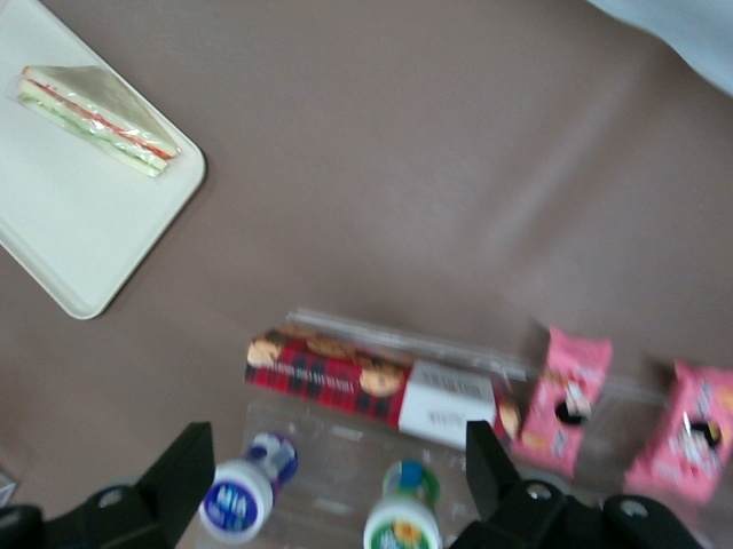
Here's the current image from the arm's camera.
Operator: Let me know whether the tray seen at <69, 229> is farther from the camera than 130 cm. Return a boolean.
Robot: False
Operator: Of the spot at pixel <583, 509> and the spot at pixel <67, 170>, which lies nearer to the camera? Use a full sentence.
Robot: Of the spot at pixel <583, 509> and the spot at pixel <67, 170>, the shallower in depth is the spot at pixel <583, 509>.
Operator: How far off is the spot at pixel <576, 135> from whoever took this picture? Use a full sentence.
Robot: The spot at pixel <576, 135> has a depth from the camera of 44.7 cm.
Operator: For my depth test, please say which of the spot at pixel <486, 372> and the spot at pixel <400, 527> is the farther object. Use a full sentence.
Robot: Comparing the spot at pixel <486, 372> with the spot at pixel <400, 527>, the object at greater depth is the spot at pixel <486, 372>.
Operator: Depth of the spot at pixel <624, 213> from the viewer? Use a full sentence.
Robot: The camera depth at the spot at pixel <624, 213> is 44.0 cm.
